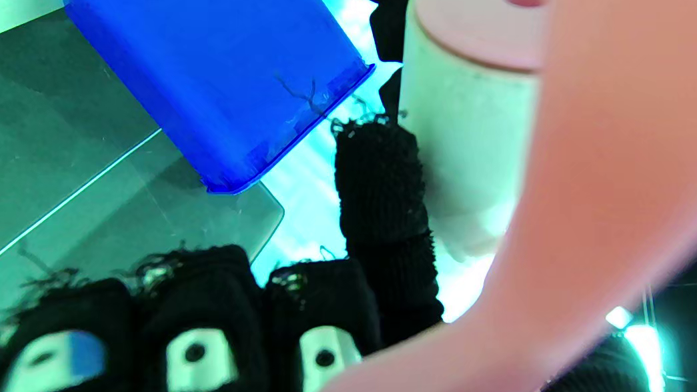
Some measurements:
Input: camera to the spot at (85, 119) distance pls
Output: Close to 0.439 meters.
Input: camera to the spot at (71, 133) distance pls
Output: Close to 0.427 meters.
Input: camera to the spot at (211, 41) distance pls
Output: Close to 0.350 meters.
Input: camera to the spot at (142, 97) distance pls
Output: Close to 0.417 meters.
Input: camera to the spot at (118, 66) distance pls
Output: Close to 0.401 meters.
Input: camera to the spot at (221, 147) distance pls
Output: Close to 0.362 meters.
